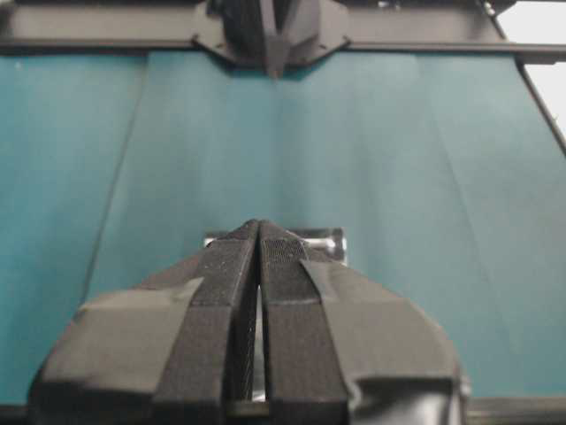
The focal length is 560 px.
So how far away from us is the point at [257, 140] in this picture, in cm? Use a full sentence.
The distance between the lens and the point at [257, 140] is 66 centimeters.

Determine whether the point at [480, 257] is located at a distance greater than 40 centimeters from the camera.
Yes.

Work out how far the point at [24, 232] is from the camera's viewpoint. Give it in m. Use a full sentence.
From the viewpoint of this photo, the point at [24, 232] is 0.56 meters away.

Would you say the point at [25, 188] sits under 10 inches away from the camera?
No.

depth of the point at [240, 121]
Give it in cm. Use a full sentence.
In camera coordinates, the point at [240, 121] has a depth of 69 centimeters.

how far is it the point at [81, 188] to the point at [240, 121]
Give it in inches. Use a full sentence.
The segment joining the point at [81, 188] and the point at [240, 121] has a length of 8 inches.

